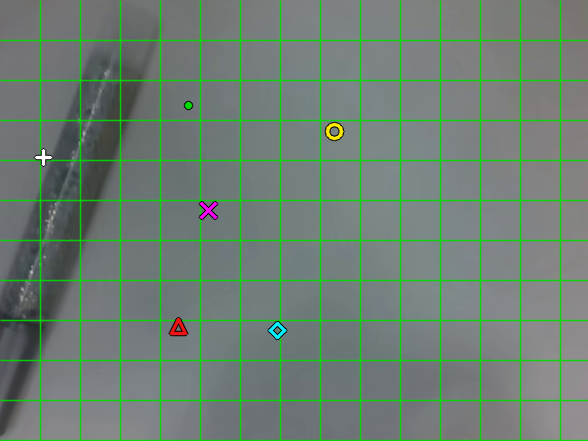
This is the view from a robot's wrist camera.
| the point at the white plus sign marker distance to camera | 0.207 m. |
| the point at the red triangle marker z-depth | 0.199 m. |
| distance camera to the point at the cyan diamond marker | 0.198 m. |
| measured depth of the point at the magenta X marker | 0.204 m. |
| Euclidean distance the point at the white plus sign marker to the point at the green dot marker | 0.046 m. |
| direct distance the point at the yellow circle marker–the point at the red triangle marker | 0.074 m. |
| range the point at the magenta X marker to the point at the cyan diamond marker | 0.041 m. |
